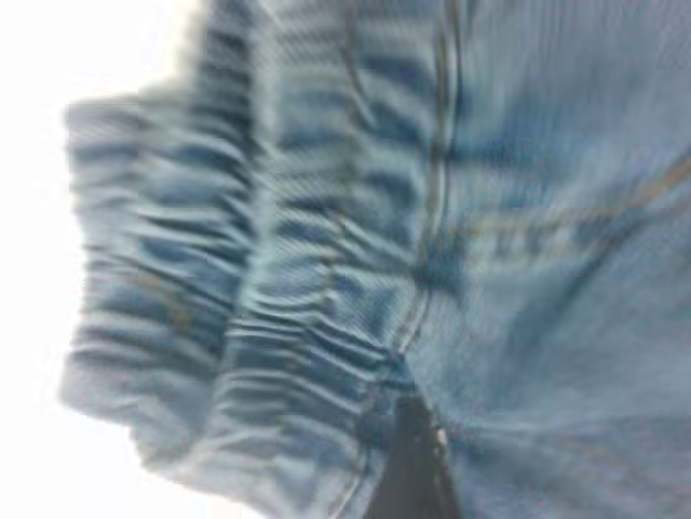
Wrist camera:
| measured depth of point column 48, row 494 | 23.8 cm |
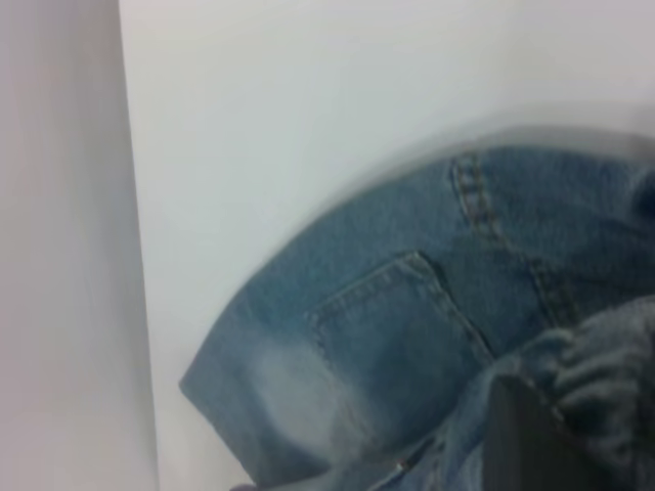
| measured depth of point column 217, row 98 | 28.4 cm |
